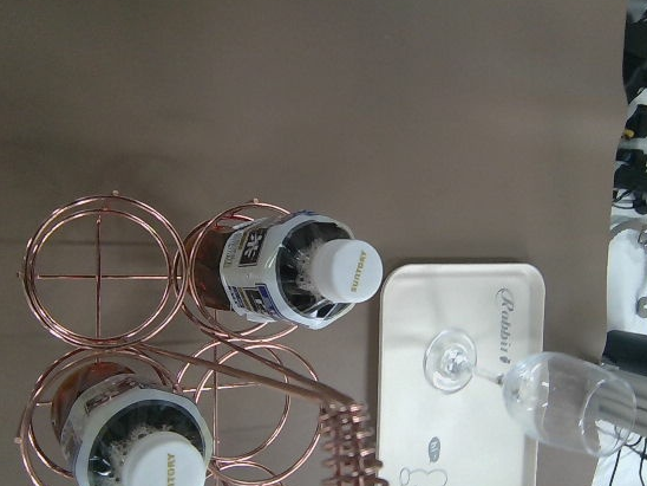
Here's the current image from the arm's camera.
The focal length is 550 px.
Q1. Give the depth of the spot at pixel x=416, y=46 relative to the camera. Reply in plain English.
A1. I'd say 66.4 centimeters.

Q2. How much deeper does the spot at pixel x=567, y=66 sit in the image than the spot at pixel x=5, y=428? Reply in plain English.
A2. That's about 34.6 centimeters.

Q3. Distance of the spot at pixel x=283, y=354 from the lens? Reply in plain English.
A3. Its depth is about 53.5 centimeters.

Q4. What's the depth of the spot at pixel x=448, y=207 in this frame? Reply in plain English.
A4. The camera is 66.2 centimeters from the spot at pixel x=448, y=207.

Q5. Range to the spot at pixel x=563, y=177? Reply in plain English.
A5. About 74.5 centimeters from the camera.

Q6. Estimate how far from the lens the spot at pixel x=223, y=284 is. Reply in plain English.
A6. Roughly 35.5 centimeters from the viewpoint.

